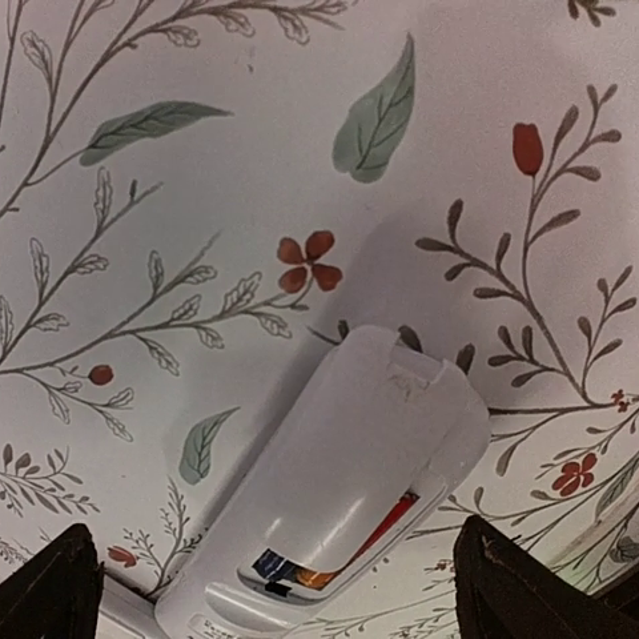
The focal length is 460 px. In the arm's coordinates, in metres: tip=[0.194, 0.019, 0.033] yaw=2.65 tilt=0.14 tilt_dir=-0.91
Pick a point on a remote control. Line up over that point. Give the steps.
Remote control: pixel (348, 453)
Where the gripper would land: (277, 536)
Offset right in the picture ≈ 0.015 m
Offset up in the picture ≈ 0.025 m
Picture right, in the arm's axes = (cos(yaw), sin(yaw)) = (cos(2.65), sin(2.65)) = (-0.882, 0.472)
Picture up, in the arm's axes = (-sin(yaw), cos(yaw)) = (-0.472, -0.882)
Move = offset right × picture right + offset up × picture up = 0.015 × (-0.882, 0.472) + 0.025 × (-0.472, -0.882) = (-0.025, -0.015) m
Goal = tip + move = (0.194, 0.019) + (-0.025, -0.015) = (0.169, 0.004) m
Distance to move = √((-0.025)² + (-0.015)²) = 0.029 m
Already lined up (within 0.02 m)? 0.029 ≥ 0.02, so no
